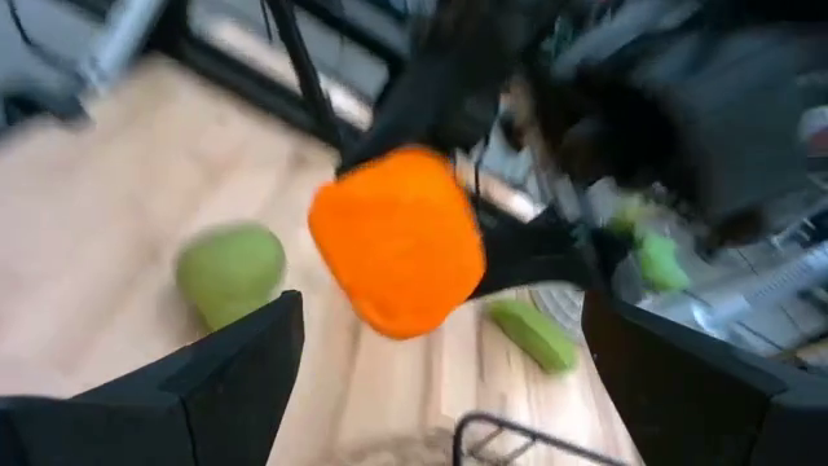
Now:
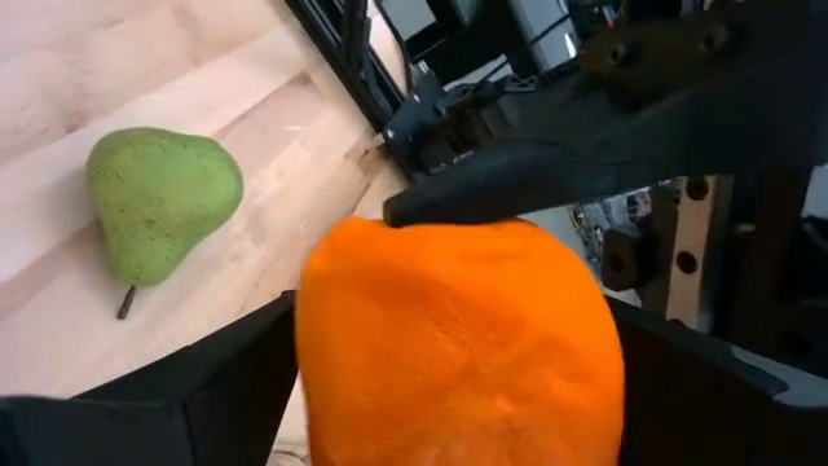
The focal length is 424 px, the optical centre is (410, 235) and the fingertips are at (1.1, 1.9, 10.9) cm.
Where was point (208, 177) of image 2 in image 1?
[257, 250]
